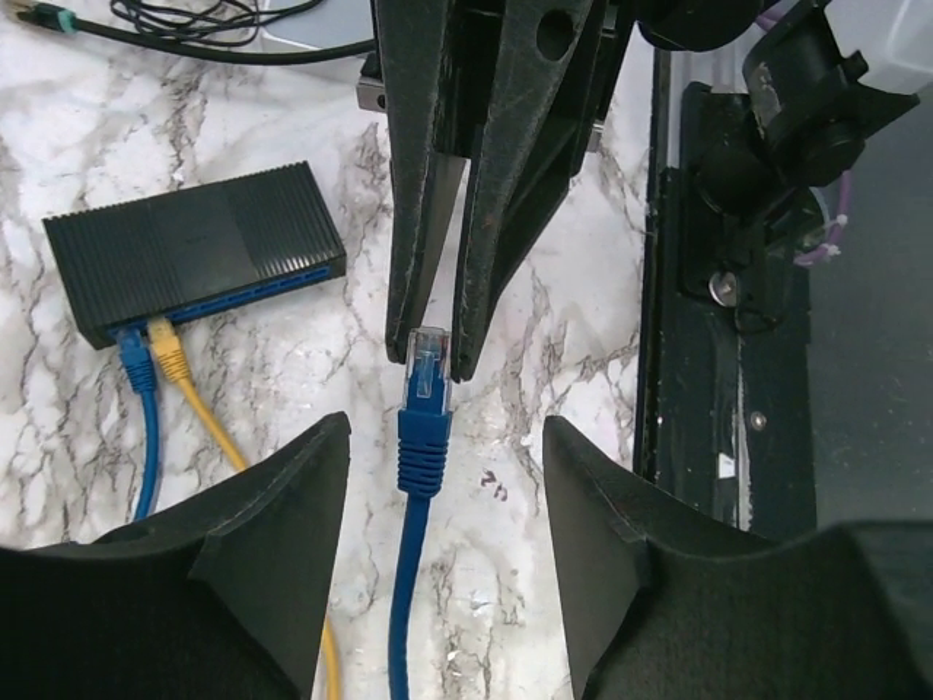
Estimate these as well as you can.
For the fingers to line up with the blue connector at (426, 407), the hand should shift 0.005 m to the left.
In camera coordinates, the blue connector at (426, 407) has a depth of 0.145 m.
